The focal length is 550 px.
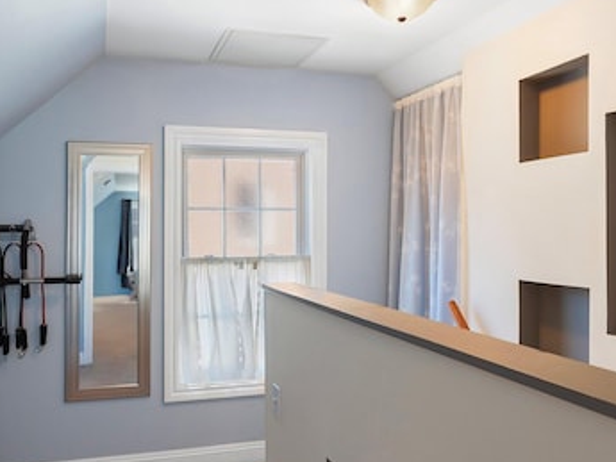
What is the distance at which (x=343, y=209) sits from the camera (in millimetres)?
3703

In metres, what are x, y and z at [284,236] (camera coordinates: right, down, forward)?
(-0.16, 0.04, 3.66)

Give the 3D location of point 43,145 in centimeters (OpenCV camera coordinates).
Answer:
(-150, -48, 301)

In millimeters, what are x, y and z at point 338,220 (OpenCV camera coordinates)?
(187, -66, 3689)

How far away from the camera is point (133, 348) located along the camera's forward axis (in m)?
3.22

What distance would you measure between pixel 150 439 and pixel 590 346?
2367 mm

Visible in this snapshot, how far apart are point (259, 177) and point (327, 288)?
85 cm

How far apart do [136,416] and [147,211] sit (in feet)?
4.02

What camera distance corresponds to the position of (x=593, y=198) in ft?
7.36

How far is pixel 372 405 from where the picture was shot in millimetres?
1405

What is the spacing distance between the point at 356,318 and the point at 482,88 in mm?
1796

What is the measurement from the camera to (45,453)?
296cm

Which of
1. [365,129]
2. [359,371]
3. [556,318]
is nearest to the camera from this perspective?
[359,371]

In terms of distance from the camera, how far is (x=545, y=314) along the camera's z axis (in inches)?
103

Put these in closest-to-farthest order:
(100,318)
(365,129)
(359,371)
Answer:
1. (359,371)
2. (100,318)
3. (365,129)

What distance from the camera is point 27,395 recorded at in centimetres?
294

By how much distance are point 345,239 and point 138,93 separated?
5.24ft

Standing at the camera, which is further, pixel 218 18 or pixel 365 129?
pixel 365 129

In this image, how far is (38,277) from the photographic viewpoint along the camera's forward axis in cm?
297

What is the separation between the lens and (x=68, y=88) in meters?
3.08

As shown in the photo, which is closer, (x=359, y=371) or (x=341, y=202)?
(x=359, y=371)

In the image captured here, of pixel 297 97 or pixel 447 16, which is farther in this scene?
pixel 297 97

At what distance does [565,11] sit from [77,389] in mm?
3037
